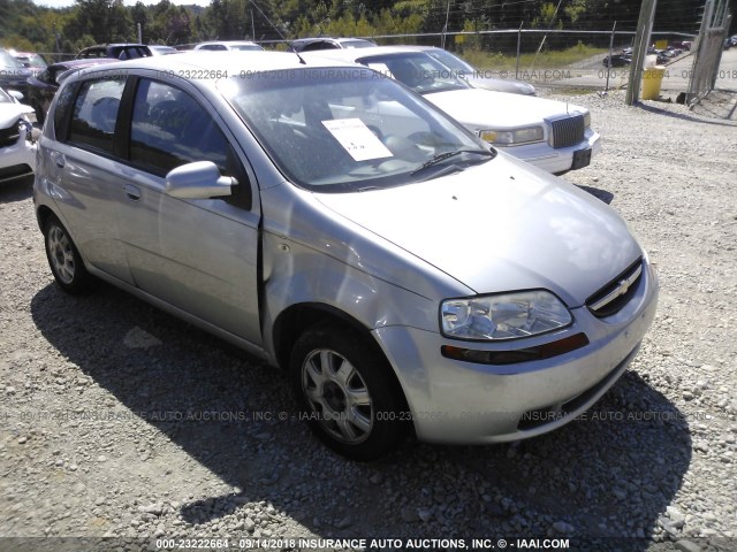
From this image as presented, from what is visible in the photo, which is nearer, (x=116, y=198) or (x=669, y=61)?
(x=116, y=198)

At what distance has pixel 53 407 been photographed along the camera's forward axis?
341cm

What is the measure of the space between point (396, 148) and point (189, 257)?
4.09 ft

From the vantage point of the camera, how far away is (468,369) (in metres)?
2.38

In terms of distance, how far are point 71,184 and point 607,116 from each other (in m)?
11.3

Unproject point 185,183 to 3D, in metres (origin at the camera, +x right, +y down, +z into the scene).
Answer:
(-0.83, -0.42, 2.85)

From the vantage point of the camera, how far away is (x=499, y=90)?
328 inches

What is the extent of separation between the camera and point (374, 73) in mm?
3992

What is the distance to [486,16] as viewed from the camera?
2830 centimetres

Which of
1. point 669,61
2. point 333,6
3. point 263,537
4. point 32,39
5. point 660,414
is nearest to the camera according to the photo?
point 263,537

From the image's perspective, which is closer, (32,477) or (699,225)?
(32,477)

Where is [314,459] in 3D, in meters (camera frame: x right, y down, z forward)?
(-0.25, 0.87, 2.95)

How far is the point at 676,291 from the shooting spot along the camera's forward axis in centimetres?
455

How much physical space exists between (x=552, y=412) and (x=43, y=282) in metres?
4.25

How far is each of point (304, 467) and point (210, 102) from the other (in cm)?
186

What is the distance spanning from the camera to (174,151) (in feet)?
11.1

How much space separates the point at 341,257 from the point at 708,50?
1507cm

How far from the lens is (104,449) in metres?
3.07

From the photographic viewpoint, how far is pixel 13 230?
6434 millimetres

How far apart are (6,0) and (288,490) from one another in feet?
269

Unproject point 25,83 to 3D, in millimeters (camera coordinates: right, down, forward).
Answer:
(-8330, -4690, 15172)

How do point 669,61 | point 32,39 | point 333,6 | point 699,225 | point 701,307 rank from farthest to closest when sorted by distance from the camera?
point 32,39
point 333,6
point 669,61
point 699,225
point 701,307

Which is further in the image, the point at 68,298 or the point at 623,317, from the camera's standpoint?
the point at 68,298
